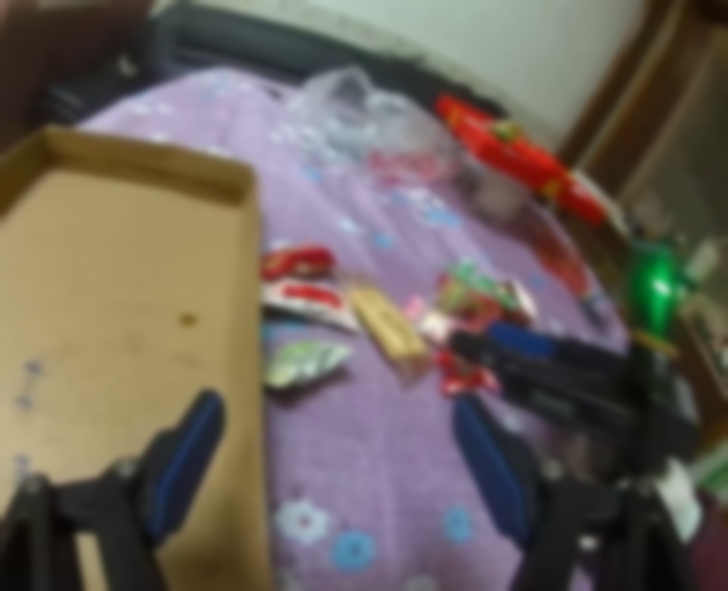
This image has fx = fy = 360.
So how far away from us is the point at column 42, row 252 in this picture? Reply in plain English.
Judging by eye, the point at column 42, row 252 is 15.6 centimeters from the camera.
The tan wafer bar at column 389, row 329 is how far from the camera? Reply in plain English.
The camera is separated from the tan wafer bar at column 389, row 329 by 24.4 centimeters.
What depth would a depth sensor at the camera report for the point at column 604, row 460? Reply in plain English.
The point at column 604, row 460 sits 16.1 centimeters from the camera.
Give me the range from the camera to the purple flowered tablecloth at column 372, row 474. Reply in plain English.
The range from the camera to the purple flowered tablecloth at column 372, row 474 is 17.9 centimeters.
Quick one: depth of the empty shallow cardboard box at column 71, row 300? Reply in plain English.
The estimated depth of the empty shallow cardboard box at column 71, row 300 from the camera is 15.0 centimeters.
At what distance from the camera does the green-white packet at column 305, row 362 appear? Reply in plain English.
Seen from the camera, the green-white packet at column 305, row 362 lies at a depth of 19.9 centimeters.
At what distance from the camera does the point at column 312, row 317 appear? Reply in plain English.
Relative to the camera, the point at column 312, row 317 sits at a depth of 23.3 centimeters.
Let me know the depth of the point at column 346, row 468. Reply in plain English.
The point at column 346, row 468 sits 17.6 centimeters from the camera.
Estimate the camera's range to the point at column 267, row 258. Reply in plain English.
The point at column 267, row 258 has a depth from the camera of 25.0 centimeters.
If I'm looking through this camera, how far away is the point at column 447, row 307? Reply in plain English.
Along the camera's viewing axis, the point at column 447, row 307 is 29.7 centimeters out.
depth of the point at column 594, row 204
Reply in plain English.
Looking through the camera, the point at column 594, row 204 is about 46.7 centimeters away.
